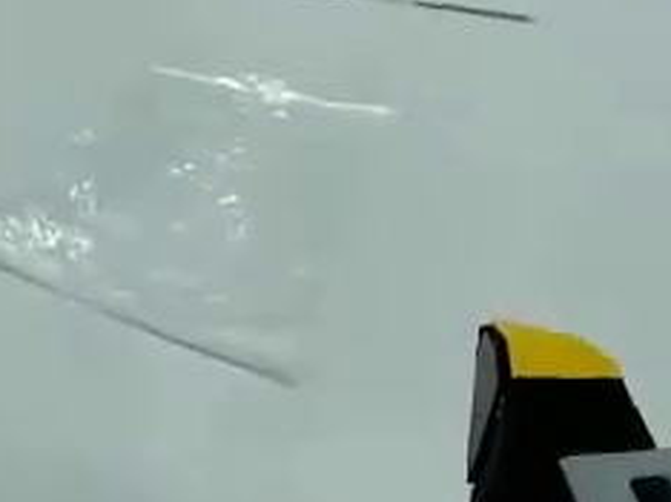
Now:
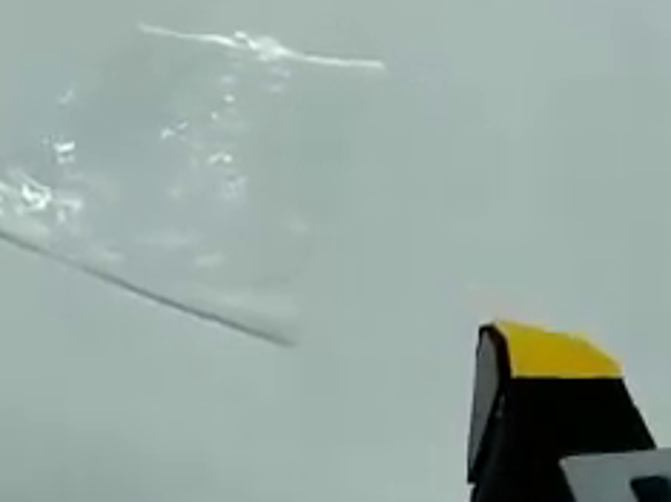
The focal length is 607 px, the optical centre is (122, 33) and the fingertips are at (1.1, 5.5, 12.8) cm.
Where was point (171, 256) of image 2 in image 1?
[178, 295]
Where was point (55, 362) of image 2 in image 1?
[63, 396]
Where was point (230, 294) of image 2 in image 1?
[236, 333]
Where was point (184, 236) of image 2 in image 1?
[192, 276]
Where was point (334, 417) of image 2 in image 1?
[333, 455]
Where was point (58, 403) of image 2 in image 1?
[65, 435]
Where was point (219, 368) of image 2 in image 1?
[223, 406]
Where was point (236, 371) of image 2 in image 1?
[240, 409]
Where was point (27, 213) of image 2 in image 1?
[37, 250]
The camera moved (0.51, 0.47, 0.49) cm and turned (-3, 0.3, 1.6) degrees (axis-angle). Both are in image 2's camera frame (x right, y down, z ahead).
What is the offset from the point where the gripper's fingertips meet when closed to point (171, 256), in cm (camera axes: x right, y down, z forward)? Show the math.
Same point in image 1: (178, 295)
Lens distortion: too large to triangulate
Estimated depth ≈ 23.9 cm
Right of the camera ≈ 2.0 cm
Down from the camera ≈ 9.2 cm
Offset = (right, down, depth) - fingertips = (2.0, 9.2, 23.9) - (1.1, 5.5, 12.8) = (0.9, 3.7, 11.1) cm
Is that point where the fingertips would close? no
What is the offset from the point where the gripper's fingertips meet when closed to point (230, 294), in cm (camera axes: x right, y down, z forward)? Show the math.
Same point in image 1: (236, 333)
Lens distortion: too large to triangulate
Estimated depth ≈ 21.7 cm
Right of the camera ≈ 4.2 cm
Down from the camera ≈ 10.1 cm
Offset = (right, down, depth) - fingertips = (4.2, 10.1, 21.7) - (1.1, 5.5, 12.8) = (3.1, 4.6, 8.9) cm
Is that point where the fingertips would close? no
